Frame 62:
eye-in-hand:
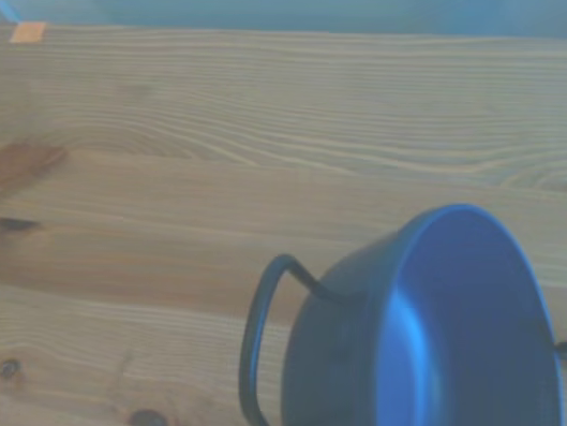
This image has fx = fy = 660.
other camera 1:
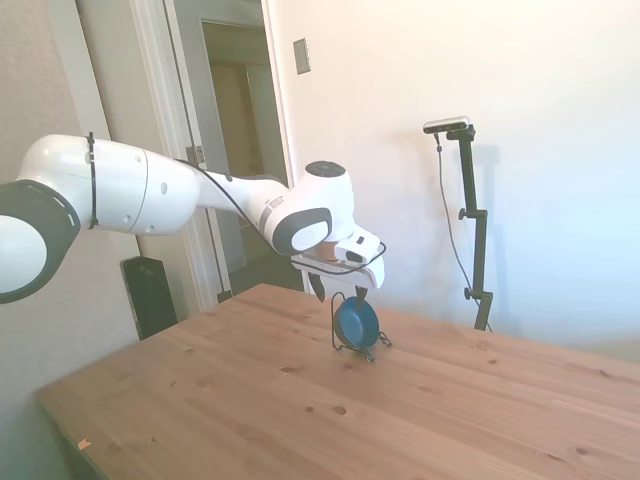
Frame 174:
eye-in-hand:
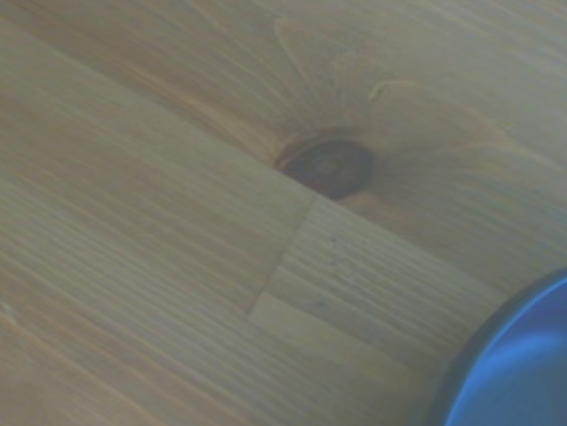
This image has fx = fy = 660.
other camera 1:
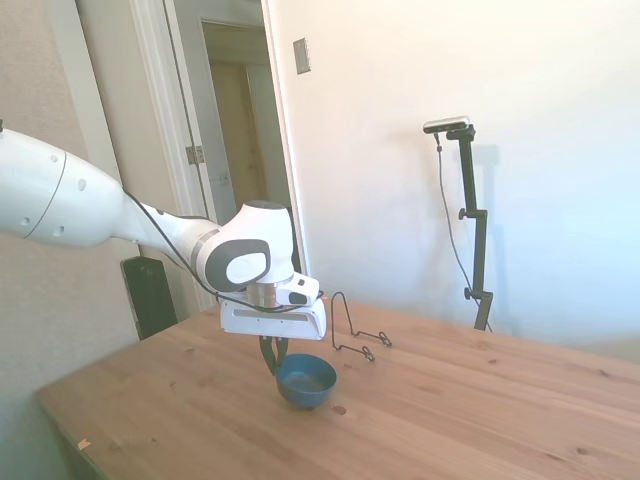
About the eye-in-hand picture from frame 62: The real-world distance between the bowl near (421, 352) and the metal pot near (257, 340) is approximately 13 cm.
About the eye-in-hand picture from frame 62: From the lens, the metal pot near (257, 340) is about 17 cm away.
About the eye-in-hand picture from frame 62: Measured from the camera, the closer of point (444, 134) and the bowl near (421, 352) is the bowl near (421, 352).
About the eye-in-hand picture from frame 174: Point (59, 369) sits 21 cm from the camera.
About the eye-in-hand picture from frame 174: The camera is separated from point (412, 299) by 20 cm.
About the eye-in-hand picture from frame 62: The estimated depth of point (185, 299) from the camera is 32 cm.
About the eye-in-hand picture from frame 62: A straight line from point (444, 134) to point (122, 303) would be 18 cm long.
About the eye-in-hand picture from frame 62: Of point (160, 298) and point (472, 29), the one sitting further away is point (472, 29).
